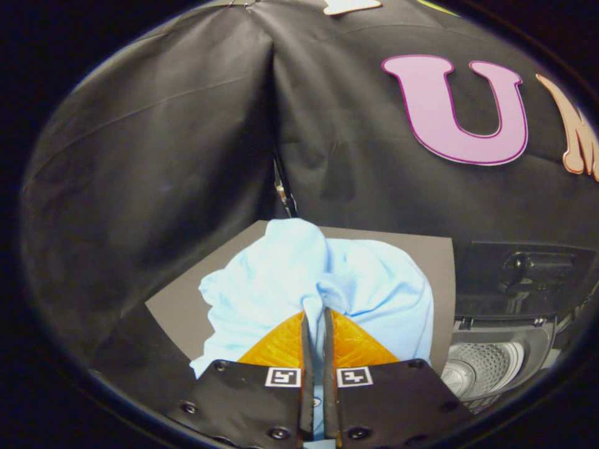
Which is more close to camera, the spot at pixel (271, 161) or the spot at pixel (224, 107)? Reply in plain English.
Should be the spot at pixel (224, 107).
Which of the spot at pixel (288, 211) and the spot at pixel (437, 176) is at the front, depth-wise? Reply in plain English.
I'd say the spot at pixel (437, 176).
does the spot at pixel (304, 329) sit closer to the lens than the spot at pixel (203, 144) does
Yes
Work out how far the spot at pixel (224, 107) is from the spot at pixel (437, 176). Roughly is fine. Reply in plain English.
Looks like 50 centimetres.
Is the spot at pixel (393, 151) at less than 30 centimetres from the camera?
No
